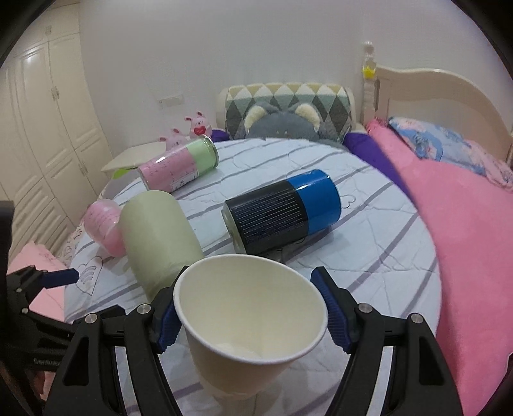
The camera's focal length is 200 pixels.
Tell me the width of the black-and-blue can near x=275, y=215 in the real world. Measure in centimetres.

6.0 centimetres

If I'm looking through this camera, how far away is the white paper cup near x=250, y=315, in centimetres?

11.0 centimetres

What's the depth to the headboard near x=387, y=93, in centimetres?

75.6 centimetres

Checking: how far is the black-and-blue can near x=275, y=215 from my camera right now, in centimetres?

17.3 centimetres

